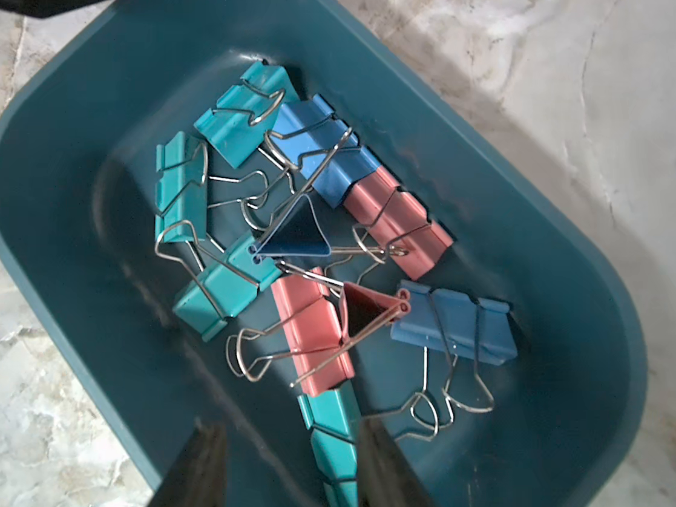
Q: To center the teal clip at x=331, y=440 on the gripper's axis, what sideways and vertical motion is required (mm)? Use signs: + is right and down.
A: [17, 84]
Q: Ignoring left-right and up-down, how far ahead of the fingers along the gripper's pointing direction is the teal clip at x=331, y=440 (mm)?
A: 61
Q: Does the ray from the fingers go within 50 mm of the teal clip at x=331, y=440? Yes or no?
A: no
